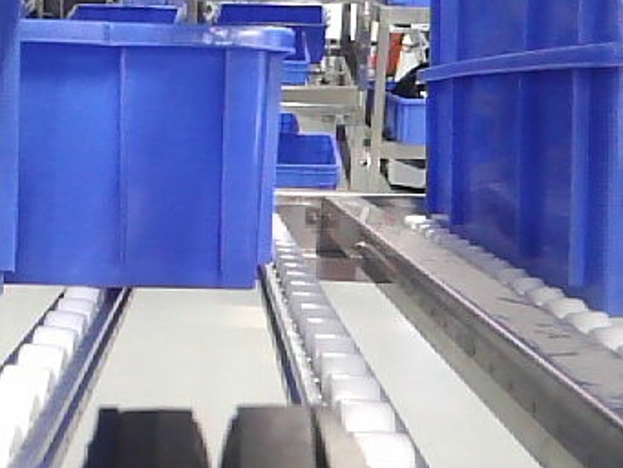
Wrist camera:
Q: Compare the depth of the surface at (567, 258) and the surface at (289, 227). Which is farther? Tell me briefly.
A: The surface at (289, 227), it's more distant.
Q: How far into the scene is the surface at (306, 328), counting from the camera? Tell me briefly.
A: 0.524 meters.
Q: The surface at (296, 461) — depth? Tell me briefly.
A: 0.101 meters.
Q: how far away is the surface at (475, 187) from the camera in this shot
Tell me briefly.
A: I'd estimate 0.866 meters.
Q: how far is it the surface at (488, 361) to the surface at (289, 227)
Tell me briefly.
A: Approximately 0.597 meters.
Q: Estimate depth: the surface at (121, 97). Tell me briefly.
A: About 0.558 meters from the camera.
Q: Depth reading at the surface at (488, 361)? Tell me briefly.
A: Roughly 0.462 meters.
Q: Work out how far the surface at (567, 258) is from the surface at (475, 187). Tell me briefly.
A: It comes to 0.230 meters.
